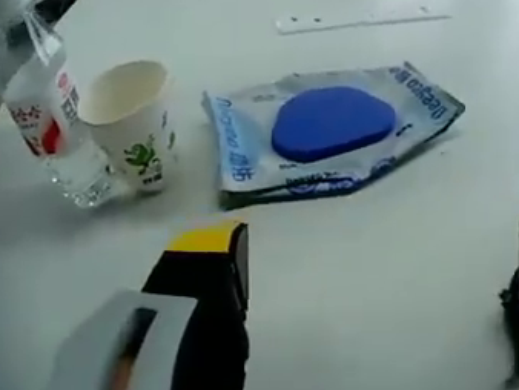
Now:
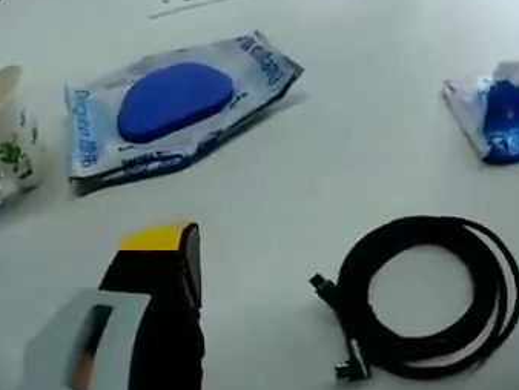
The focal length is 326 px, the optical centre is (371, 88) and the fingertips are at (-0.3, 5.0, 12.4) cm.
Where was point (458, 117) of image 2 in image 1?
out of view
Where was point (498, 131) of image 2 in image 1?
out of view
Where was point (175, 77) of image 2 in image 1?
[333, 100]
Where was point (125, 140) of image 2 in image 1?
[282, 157]
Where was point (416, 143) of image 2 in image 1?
out of view
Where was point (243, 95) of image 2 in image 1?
[408, 126]
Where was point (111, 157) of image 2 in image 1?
[271, 173]
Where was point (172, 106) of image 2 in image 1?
[334, 129]
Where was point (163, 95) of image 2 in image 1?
[323, 117]
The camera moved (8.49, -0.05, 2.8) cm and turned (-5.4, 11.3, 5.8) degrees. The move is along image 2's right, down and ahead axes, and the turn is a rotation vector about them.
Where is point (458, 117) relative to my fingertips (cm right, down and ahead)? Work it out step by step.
Match in image 1: out of view, so can't triangulate
Depth by eye ≈ 29.5 cm
Right of the camera ≈ 8.1 cm
Down from the camera ≈ 2.6 cm
From the fingertips = (right, down, depth) - fingertips = (8.1, 2.6, 29.5) - (-0.3, 5.0, 12.4) = (8.4, -2.4, 17.1) cm
Between the fingers? no
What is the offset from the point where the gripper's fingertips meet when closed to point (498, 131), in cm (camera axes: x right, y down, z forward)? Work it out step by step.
Match in image 1: out of view, so can't triangulate
Depth by eye ≈ 27.6 cm
Right of the camera ≈ 11.4 cm
Down from the camera ≈ 3.8 cm
From the fingertips = (right, down, depth) - fingertips = (11.4, 3.8, 27.6) - (-0.3, 5.0, 12.4) = (11.7, -1.2, 15.2) cm
Between the fingers? no
